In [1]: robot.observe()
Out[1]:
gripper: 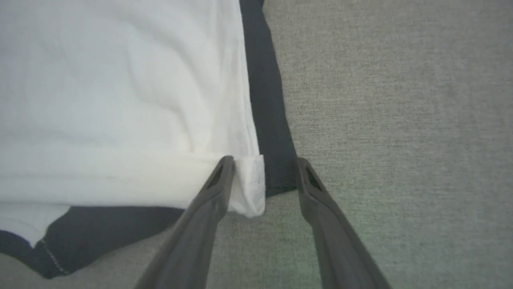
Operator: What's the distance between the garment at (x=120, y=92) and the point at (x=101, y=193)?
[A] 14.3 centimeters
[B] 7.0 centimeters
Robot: B
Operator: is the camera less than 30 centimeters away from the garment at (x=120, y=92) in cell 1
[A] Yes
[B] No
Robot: A
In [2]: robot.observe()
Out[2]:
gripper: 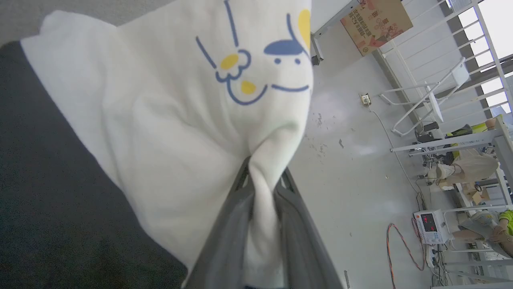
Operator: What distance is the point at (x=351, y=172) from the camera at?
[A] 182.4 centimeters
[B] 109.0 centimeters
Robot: B
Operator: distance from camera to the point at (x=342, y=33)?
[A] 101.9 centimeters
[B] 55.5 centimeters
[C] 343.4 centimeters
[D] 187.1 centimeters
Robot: D
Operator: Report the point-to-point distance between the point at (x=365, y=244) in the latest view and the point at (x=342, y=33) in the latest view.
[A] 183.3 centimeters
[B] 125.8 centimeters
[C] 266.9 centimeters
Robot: A
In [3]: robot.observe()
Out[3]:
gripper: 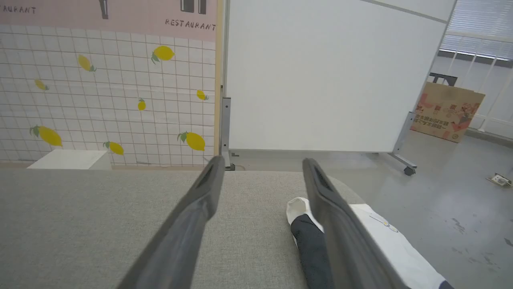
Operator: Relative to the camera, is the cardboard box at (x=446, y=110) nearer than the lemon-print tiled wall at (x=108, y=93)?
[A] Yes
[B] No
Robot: B
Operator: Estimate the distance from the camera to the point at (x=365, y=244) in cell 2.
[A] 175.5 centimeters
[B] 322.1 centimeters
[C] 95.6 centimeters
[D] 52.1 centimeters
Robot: C
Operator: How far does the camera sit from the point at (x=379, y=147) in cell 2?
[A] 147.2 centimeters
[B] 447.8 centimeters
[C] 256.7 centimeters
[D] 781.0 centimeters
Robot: A
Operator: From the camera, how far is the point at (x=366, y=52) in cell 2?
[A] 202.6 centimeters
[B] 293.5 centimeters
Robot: A
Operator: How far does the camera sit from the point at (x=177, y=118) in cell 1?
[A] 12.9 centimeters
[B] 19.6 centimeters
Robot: A
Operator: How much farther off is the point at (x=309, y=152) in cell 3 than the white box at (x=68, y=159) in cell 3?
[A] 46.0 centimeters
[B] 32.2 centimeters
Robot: A
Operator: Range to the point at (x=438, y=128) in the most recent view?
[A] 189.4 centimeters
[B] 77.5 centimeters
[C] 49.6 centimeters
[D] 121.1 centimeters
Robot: A
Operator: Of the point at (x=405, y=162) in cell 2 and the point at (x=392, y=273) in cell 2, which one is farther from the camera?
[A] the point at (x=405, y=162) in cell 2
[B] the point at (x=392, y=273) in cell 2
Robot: A
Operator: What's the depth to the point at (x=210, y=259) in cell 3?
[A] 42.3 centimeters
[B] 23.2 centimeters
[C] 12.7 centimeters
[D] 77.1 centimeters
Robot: B
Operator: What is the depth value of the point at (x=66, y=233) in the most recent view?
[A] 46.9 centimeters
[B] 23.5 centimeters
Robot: B
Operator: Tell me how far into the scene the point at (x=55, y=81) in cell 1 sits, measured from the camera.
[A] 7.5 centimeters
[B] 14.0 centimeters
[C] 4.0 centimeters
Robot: B
